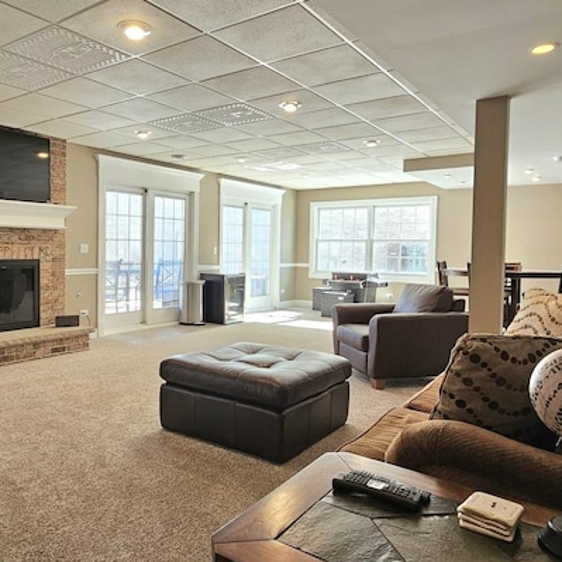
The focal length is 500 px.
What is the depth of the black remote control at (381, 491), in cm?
132.9
